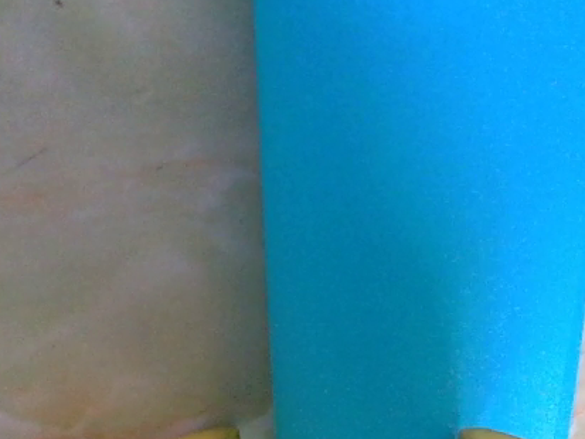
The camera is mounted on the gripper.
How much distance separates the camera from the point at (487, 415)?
That's 10.7 centimeters.
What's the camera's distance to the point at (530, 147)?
That's 10.1 centimeters.
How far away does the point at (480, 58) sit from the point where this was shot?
Estimated at 8.9 centimeters.
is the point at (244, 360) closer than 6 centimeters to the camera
No.
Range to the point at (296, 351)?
Approximately 8.7 centimeters.
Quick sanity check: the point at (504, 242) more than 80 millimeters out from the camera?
Yes.
